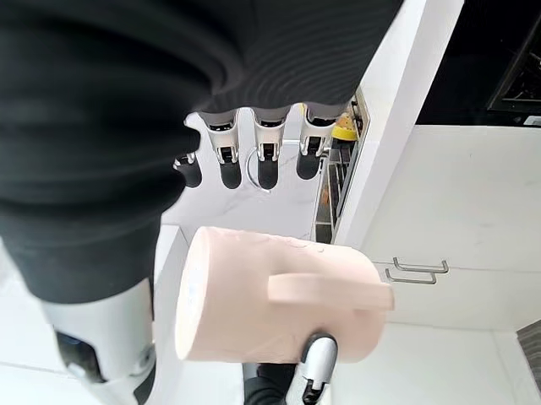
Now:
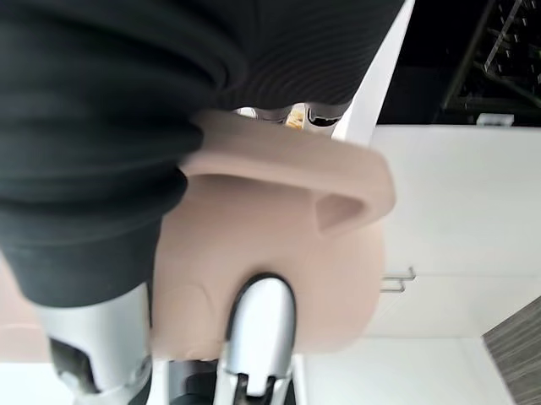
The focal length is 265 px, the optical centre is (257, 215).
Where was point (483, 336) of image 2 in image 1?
[518, 332]
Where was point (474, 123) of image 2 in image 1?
[521, 125]
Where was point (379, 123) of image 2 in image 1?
[419, 124]
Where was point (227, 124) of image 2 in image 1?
moved
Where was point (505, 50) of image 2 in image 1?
out of view
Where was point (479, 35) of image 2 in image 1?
[530, 38]
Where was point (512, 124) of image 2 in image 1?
out of view
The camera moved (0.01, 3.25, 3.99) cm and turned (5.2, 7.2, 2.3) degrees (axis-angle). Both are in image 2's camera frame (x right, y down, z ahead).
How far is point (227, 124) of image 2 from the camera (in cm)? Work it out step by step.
Match in image 1: it moved, so can't triangulate
Estimated depth ≈ 7.1 cm
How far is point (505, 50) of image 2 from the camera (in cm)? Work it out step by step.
Match in image 1: out of view, so can't triangulate
Estimated depth ≈ 35.8 cm
